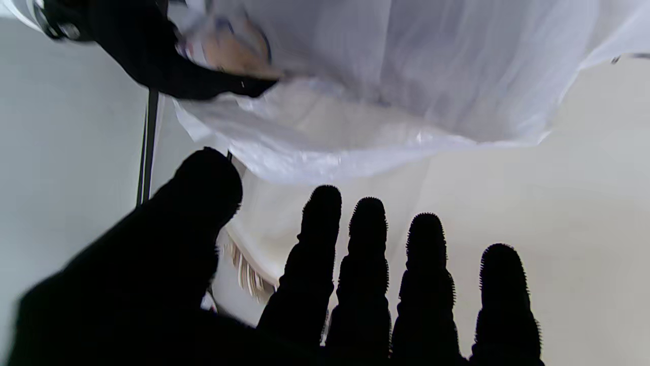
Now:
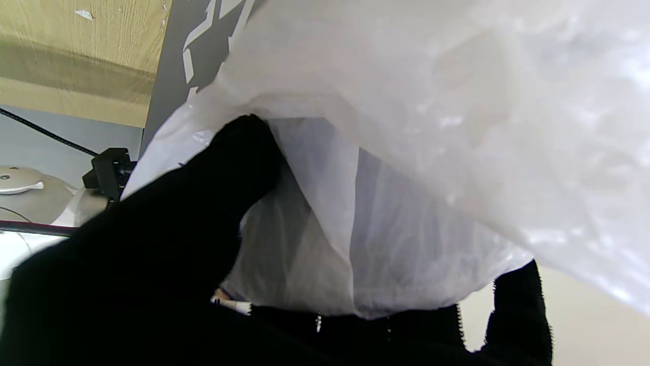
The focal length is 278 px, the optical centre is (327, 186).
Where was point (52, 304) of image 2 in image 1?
on the gripper
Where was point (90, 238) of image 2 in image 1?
on the gripper
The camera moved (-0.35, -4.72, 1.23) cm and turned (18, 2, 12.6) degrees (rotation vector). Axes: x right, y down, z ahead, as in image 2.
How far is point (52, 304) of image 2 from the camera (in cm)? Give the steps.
Match in image 1: it moves with the camera, so can't triangulate
Estimated depth ≈ 4.4 cm
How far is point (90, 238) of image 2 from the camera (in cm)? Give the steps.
Match in image 1: it moves with the camera, so can't triangulate
Estimated depth ≈ 5.0 cm
